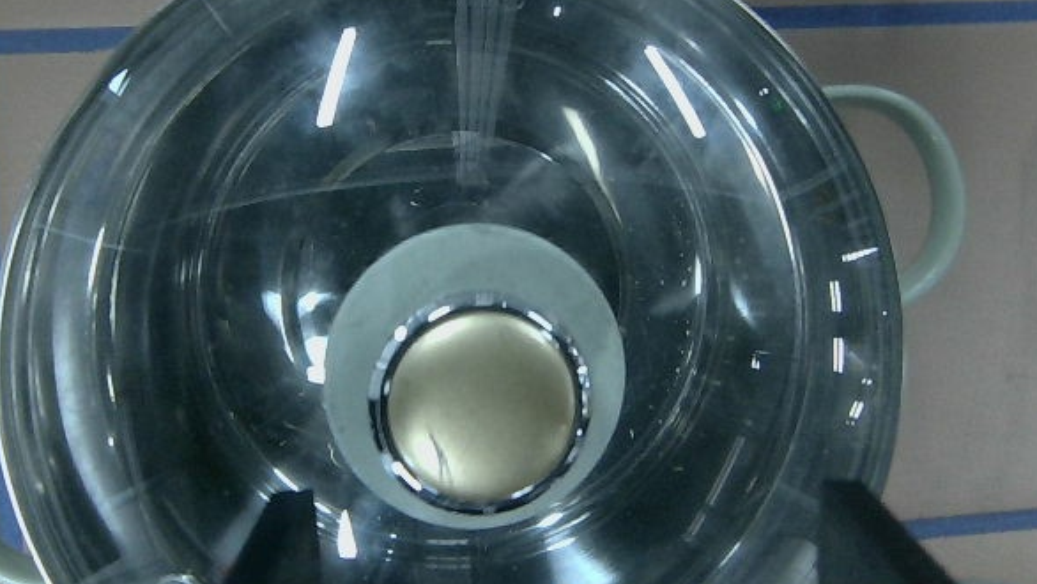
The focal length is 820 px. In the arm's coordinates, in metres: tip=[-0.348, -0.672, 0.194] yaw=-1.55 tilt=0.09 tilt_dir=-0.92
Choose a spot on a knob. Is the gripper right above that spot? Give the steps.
Knob: at (480, 400)
Spot straight below the gripper: (559, 496)
Offset right in the picture ≈ -0.017 m
Offset up in the picture ≈ 0.020 m
Picture right, in the arm's axes = (cos(yaw), sin(yaw)) = (cos(-1.55), sin(-1.55)) = (0.021, -1.000)
Picture up, in the arm's axes = (-sin(yaw), cos(yaw)) = (1.000, 0.021)
Move = offset right · picture right + offset up · picture up = -0.017 · (0.021, -1.000) + 0.020 · (1.000, 0.021) = (0.020, 0.017) m
Goal = tip + move = (-0.348, -0.672) + (0.020, 0.017) = (-0.328, -0.655) m
Distance to move = √(0.020² + 0.017²) = 0.026 m
Lined up (within 0.02 m)? 0.026 ≥ 0.02, so no
